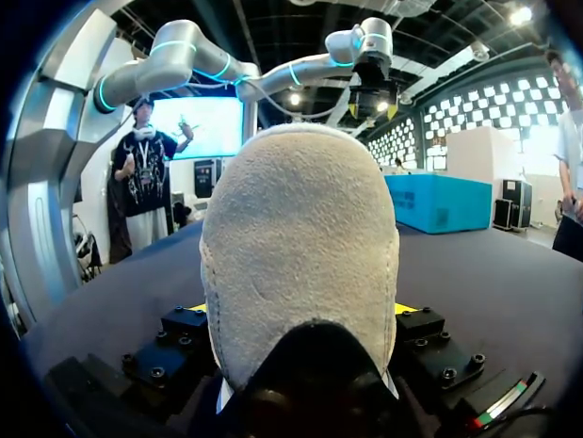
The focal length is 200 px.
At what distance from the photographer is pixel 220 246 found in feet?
0.204

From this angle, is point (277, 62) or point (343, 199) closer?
point (343, 199)

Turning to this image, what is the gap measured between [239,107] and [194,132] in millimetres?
510

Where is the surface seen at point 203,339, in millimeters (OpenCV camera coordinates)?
(-39, 52, 68)

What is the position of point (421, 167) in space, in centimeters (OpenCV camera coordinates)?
(439.2, -182.3, 555.0)

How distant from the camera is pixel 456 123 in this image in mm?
3807

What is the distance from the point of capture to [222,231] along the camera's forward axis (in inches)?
2.47

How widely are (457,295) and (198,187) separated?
4.987 meters

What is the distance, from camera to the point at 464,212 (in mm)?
371

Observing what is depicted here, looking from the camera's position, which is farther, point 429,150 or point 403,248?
point 429,150

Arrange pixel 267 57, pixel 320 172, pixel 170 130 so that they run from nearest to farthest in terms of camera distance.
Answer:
pixel 320 172
pixel 170 130
pixel 267 57

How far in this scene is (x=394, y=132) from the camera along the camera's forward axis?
629.7 centimetres

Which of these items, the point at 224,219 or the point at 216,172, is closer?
the point at 224,219

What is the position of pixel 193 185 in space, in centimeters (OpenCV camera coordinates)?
(-239.2, -83.5, 437.4)

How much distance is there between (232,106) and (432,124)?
634.5 cm

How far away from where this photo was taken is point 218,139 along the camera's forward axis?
1.737 m

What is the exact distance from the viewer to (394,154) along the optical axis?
638.4 centimetres

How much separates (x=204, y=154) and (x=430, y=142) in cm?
658.7

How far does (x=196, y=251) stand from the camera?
1.085 ft

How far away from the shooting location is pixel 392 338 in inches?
2.29

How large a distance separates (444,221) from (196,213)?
13.528 feet

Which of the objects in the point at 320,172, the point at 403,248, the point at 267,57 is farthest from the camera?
the point at 267,57

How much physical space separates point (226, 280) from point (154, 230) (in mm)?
1687
